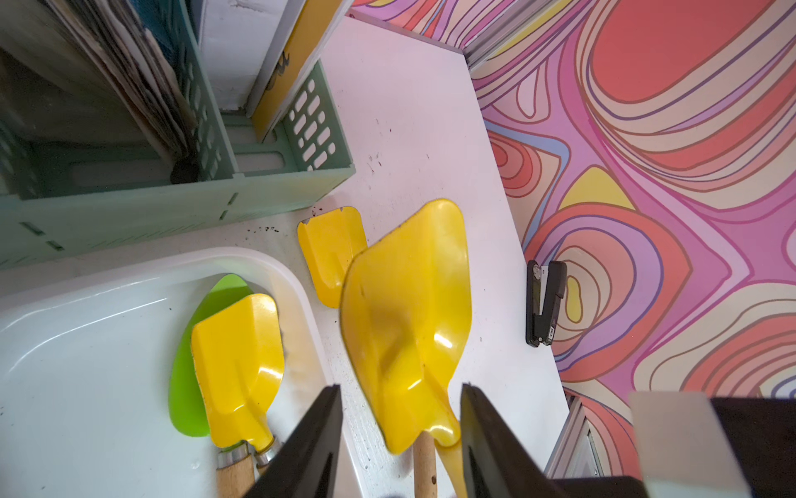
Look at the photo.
**Report the longest visible dimension of the black stapler.
1) 9.4 cm
2) 21.3 cm
3) 14.1 cm**
3) 14.1 cm

**How far is it from the mint file holder @ [172, 206] over to the black stapler @ [544, 302]?
1) 54.8 cm
2) 29.7 cm
3) 16.0 cm**
1) 54.8 cm

